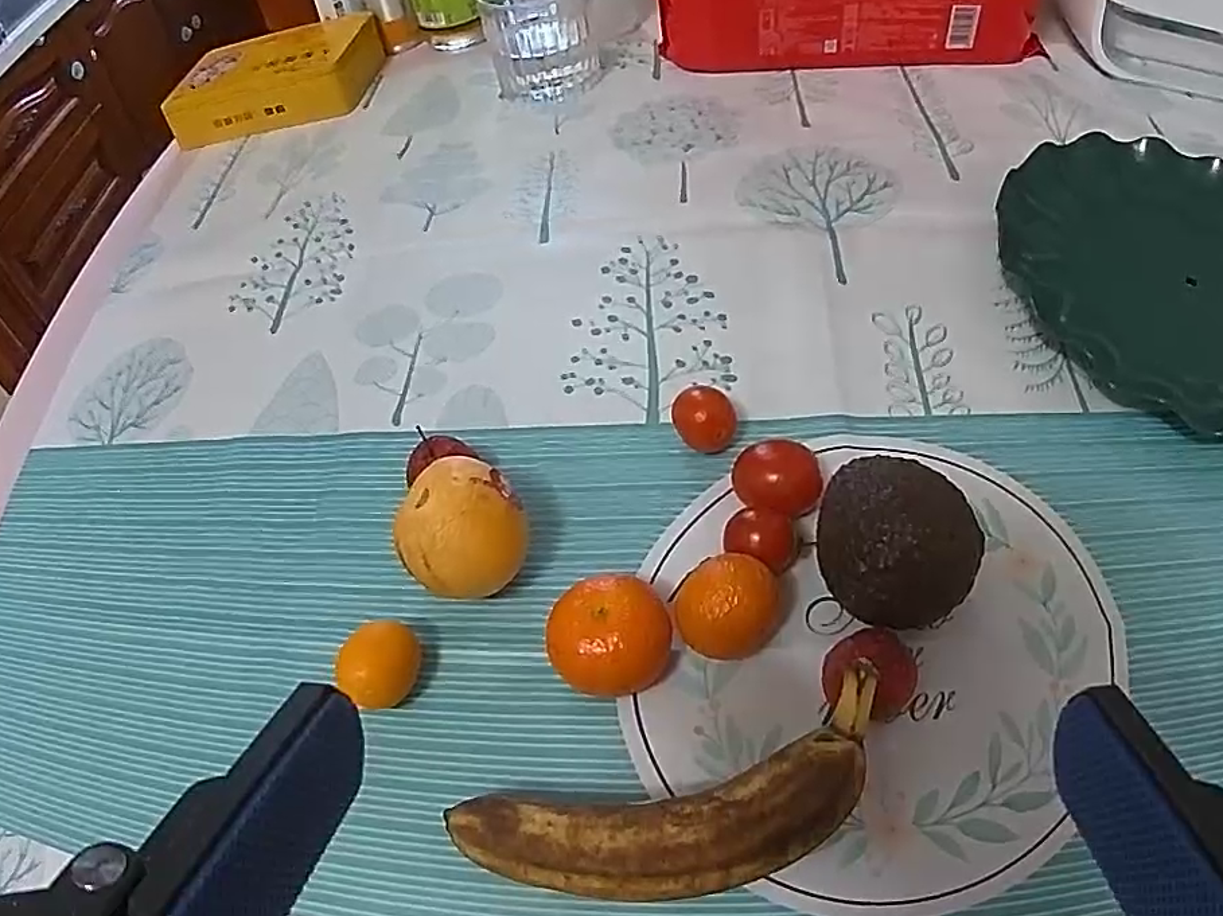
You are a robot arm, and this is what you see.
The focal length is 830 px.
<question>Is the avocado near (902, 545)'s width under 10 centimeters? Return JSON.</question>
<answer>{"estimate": true}</answer>
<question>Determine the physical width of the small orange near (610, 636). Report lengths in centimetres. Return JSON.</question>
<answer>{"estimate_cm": 4.6}</answer>
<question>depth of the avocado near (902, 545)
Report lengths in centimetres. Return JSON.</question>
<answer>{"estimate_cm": 28.4}</answer>
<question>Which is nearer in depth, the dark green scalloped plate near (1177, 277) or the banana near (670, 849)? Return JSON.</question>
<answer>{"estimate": "banana"}</answer>
